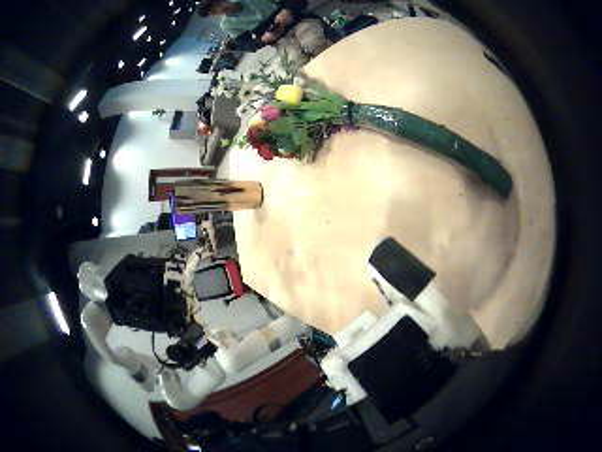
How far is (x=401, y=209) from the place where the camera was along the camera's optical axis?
19.1 cm

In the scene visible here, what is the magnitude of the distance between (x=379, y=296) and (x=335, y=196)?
0.695 ft

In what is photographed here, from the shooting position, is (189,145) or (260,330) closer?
(260,330)

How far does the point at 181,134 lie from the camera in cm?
267.5

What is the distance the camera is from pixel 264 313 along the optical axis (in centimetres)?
205.9

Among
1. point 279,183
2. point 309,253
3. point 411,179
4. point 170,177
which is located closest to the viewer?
point 411,179

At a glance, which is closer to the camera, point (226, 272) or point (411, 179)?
point (411, 179)

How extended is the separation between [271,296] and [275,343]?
0.19 metres

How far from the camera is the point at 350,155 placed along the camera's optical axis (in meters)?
0.24

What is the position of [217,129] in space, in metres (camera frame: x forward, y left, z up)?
(2.106, 1.462, 1.733)

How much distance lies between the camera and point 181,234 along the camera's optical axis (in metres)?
1.69

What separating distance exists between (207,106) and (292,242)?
3405mm

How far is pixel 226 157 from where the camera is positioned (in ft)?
9.23

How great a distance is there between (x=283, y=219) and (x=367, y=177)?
0.860 ft

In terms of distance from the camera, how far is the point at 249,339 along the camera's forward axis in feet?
1.13

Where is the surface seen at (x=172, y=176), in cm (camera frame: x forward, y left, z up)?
(280.0, 320.1, 120.6)

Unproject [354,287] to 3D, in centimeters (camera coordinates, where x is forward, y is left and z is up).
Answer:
(26.3, -11.8, -13.1)

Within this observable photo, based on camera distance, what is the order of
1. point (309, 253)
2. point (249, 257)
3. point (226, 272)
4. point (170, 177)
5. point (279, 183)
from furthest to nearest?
point (170, 177) > point (226, 272) > point (249, 257) > point (279, 183) > point (309, 253)

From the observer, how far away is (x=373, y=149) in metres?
0.21

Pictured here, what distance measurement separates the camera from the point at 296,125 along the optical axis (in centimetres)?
22.4

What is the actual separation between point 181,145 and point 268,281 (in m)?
4.42

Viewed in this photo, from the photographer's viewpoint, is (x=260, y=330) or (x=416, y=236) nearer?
(x=416, y=236)

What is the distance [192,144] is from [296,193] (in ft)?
14.66
